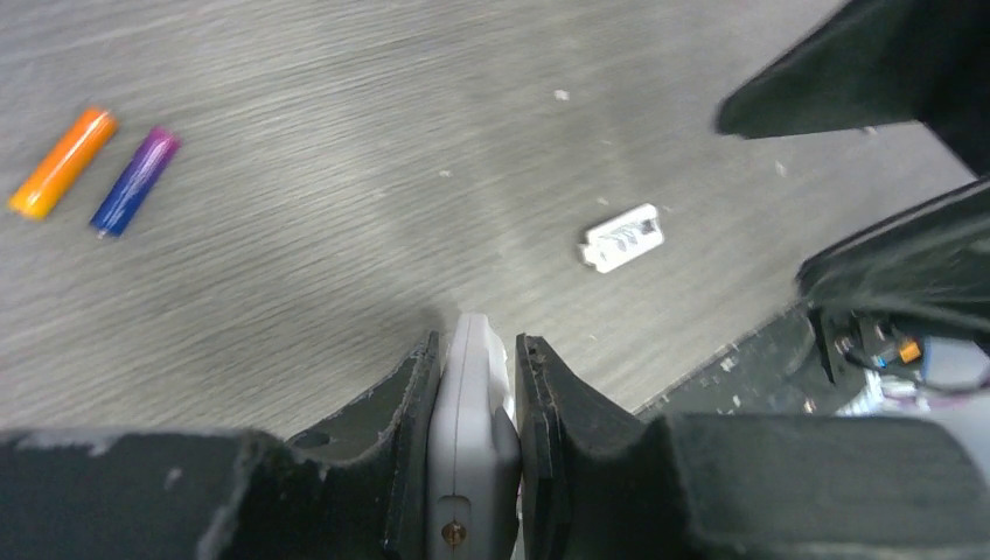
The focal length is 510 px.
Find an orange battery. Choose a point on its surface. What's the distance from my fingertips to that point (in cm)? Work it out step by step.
Where the fingertips would meet: at (484, 343), depth ≈ 14.9 cm
Orange battery: at (70, 156), depth ≈ 17.4 cm
Ahead = object depth − fingertip depth = 17.4 − 14.9 = 2.5 cm
Right of the fingertips ≈ -14.5 cm
Down from the fingertips ≈ -6.2 cm
Total distance = √(ahead² + right² + down²) = √(2.5² + (-14.5)² + (-6.2)²) = 16.0 cm
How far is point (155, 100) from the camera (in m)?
0.19
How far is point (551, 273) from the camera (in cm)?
27.5
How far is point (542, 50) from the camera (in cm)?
26.4
